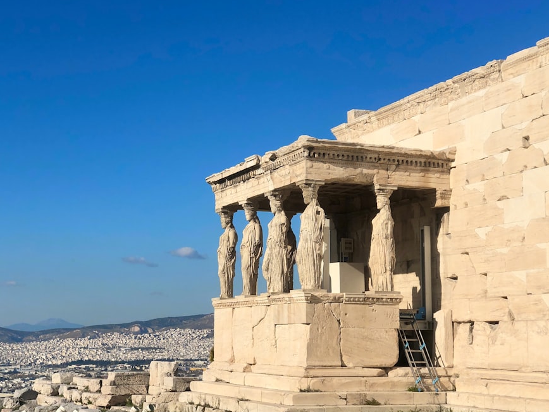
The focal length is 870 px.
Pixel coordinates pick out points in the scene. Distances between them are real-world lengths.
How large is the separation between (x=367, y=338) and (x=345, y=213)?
15.6 feet

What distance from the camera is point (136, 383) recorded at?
23400 mm

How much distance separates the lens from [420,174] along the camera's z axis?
16713 millimetres

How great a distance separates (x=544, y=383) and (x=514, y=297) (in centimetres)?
159

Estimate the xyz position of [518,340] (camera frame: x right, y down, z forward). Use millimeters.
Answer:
(4114, 2264, 14809)

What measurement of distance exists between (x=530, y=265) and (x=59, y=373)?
687 inches

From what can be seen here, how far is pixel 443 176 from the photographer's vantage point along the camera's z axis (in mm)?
16789

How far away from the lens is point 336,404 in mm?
14976

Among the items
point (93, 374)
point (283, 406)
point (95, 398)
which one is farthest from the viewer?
point (93, 374)

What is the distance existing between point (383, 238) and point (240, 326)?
406 cm

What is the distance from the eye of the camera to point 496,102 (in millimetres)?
15728

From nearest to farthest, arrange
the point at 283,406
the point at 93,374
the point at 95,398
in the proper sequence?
the point at 283,406 → the point at 95,398 → the point at 93,374

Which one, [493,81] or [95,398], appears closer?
[493,81]

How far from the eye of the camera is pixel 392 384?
620 inches

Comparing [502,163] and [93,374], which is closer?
[502,163]

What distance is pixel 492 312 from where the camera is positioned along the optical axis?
15.5 meters

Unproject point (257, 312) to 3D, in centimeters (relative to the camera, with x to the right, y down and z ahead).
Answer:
(-36, 220, 1789)

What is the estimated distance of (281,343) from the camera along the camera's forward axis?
1636 cm

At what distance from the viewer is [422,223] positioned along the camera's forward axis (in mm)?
17543

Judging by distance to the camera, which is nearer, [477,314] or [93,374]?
[477,314]

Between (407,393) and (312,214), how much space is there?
363 centimetres

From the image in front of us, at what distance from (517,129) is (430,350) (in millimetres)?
4613

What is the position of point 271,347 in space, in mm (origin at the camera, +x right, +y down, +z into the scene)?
(-55, 2724, 16807)
